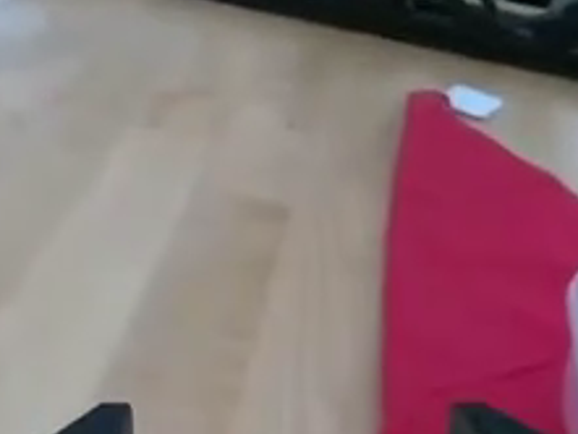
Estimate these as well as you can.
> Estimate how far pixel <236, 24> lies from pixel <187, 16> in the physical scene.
~1.4 in
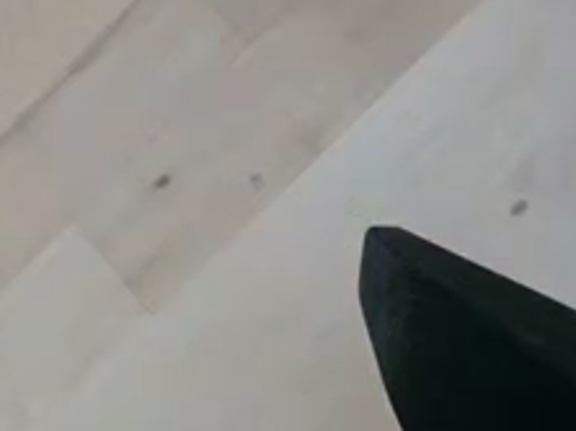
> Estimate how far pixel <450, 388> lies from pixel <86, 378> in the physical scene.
~9.0 in
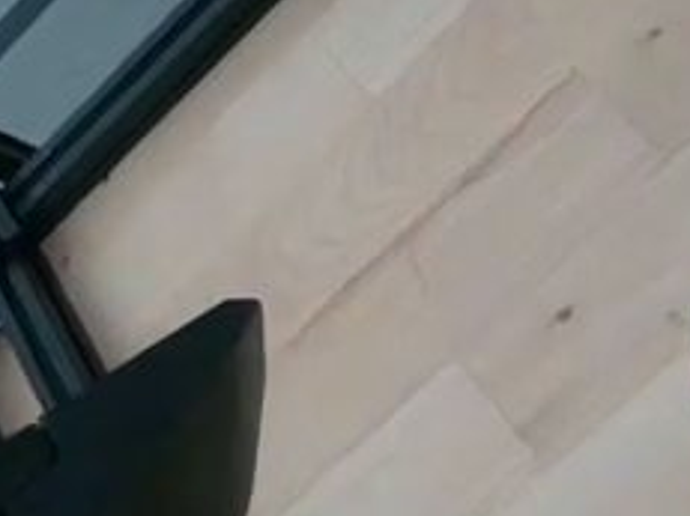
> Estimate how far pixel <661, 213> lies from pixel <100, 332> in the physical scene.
~8.8 in
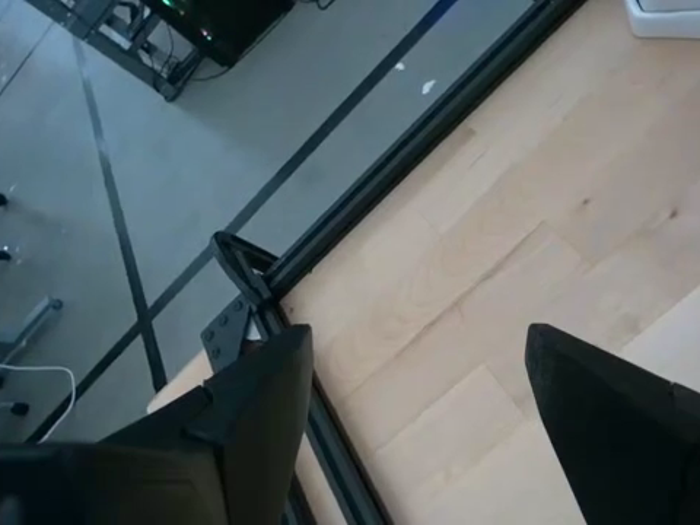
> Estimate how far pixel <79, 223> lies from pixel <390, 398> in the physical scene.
~111.6 in
